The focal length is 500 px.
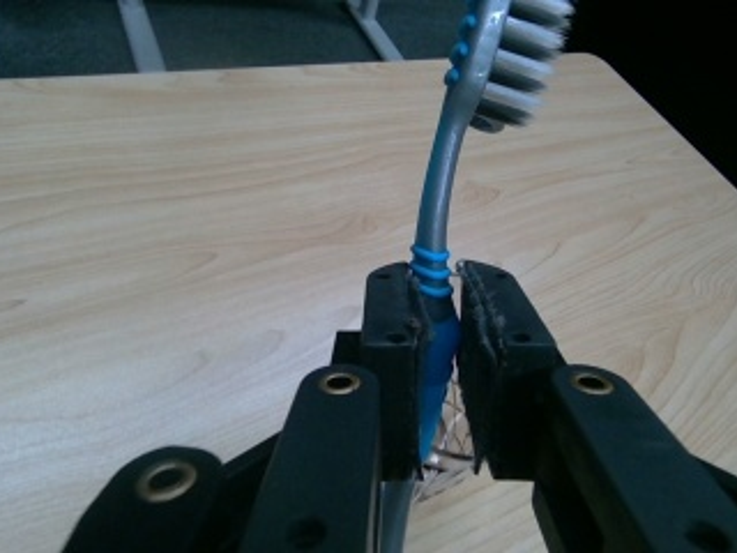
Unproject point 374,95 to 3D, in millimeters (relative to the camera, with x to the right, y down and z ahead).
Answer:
(5, -158, 436)

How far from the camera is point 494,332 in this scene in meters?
0.081

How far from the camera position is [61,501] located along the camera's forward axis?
215mm

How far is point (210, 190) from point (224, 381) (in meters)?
0.133

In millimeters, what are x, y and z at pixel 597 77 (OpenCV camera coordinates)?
(267, -232, 570)

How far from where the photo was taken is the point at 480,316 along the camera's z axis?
0.088 m

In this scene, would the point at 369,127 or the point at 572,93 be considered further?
the point at 572,93

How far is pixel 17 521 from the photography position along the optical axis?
208mm

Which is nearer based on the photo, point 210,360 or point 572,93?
point 210,360

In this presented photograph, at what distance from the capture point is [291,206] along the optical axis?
1.118 feet

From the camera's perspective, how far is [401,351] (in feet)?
0.251

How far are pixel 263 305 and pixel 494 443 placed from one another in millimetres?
229

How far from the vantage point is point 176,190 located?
1.062 ft

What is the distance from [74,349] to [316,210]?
0.165 m

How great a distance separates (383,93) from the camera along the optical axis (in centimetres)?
44.2

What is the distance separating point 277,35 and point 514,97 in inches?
70.25

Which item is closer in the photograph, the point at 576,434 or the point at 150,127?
the point at 576,434
